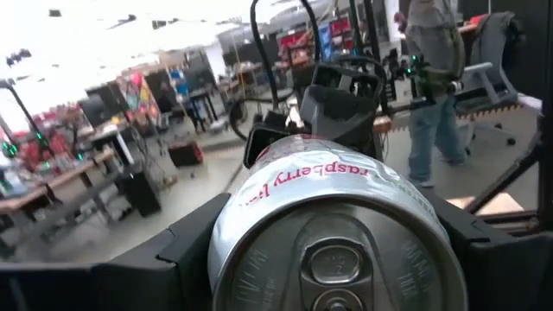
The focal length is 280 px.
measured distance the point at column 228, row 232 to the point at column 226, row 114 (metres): 5.86
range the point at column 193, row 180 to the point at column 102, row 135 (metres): 1.41
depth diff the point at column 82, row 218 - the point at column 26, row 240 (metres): 0.59
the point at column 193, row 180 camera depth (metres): 4.10
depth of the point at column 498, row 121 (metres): 2.90
